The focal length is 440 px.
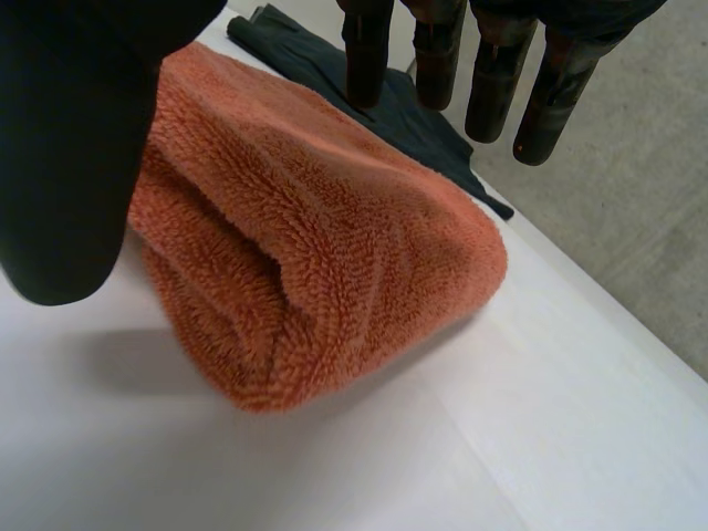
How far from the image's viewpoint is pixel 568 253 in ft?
2.219

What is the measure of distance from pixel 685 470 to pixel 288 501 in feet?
0.961

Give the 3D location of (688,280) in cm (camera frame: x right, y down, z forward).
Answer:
(44.5, 2.4, 56.8)

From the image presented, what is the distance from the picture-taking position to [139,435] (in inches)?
4.43

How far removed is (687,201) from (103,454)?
0.704 m

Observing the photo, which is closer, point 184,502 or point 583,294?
point 184,502

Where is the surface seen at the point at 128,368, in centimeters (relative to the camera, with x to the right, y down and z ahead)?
(-6.4, 3.1, 12.5)

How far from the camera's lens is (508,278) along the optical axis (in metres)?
0.382

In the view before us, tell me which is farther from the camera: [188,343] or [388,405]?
[388,405]

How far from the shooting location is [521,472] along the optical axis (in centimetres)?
18.5

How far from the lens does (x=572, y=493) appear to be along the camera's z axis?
19.4cm

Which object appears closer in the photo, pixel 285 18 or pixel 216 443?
pixel 216 443

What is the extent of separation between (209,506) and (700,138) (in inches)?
28.12

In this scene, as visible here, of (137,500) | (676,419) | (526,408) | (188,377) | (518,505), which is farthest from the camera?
(676,419)

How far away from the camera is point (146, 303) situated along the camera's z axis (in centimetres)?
14.5

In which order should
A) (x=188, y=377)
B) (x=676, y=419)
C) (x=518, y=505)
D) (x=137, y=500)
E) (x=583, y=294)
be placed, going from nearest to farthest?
(x=137, y=500) < (x=188, y=377) < (x=518, y=505) < (x=676, y=419) < (x=583, y=294)

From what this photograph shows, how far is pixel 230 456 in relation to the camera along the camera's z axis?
0.397ft

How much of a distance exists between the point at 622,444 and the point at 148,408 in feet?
0.883

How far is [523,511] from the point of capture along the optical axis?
167mm

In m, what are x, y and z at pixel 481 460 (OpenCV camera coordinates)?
(0.053, 0.081, 0.176)

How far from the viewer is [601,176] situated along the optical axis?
650 mm

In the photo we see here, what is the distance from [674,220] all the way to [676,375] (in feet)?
0.752

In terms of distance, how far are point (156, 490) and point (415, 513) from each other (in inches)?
3.13
